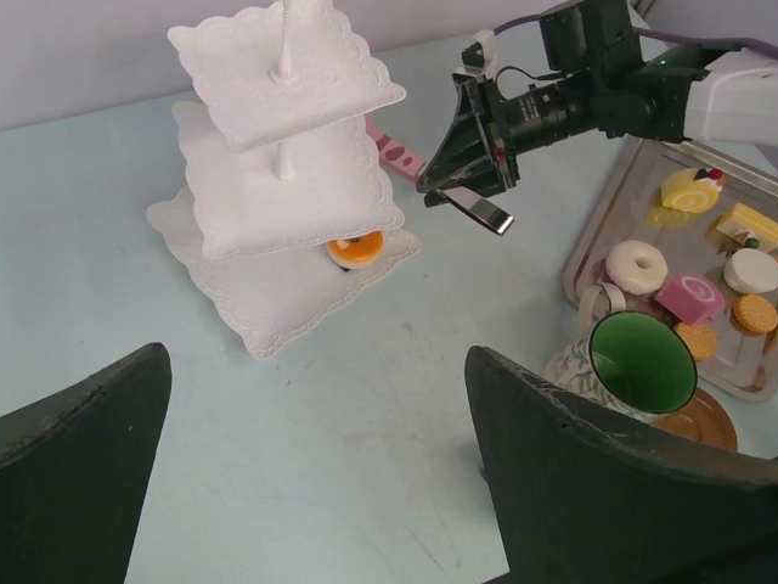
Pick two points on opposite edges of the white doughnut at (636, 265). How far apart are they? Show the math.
True size ≈ 6.9 cm
Edge pixels: (615, 245), (658, 288)
Size in the image = sqrt((658 - 615)^2 + (288 - 245)^2) = 61 px
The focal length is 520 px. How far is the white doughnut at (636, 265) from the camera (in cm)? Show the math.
Depth = focal length * true size / size in the image = 520 * 6.9 / 61 = 58.8 cm
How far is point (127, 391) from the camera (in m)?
0.113
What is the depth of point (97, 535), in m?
0.099
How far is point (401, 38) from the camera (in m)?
0.798
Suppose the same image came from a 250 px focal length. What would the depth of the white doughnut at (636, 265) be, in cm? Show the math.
Depth = focal length * true size / size in the image = 250 * 6.9 / 61 = 28.3 cm
